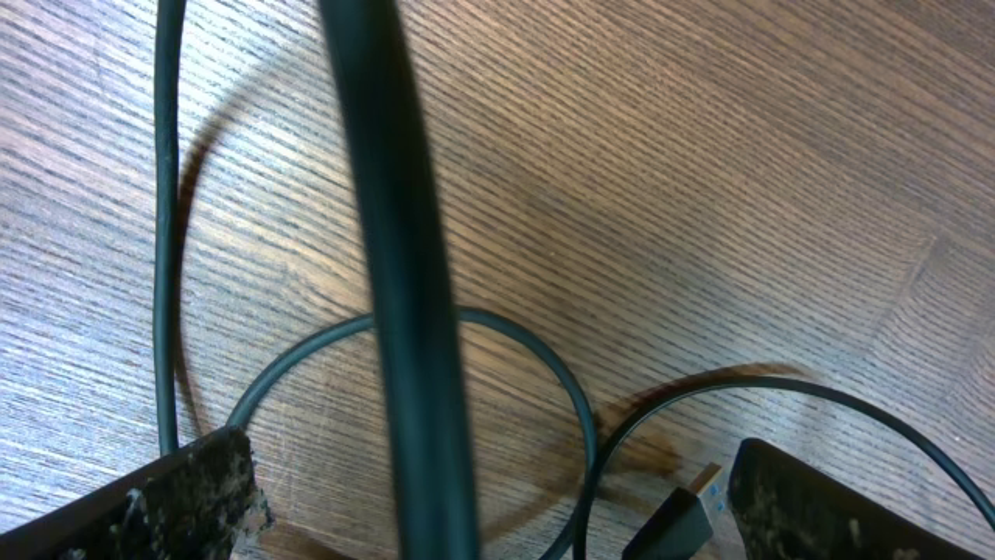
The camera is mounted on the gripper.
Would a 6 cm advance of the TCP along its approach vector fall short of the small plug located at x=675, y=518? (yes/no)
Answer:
no
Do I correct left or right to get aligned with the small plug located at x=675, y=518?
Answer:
right
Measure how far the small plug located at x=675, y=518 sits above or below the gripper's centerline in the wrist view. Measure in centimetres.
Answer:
5.5 cm down
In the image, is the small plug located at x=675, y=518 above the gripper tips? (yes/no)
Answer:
no
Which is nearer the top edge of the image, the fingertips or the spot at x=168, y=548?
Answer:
the fingertips
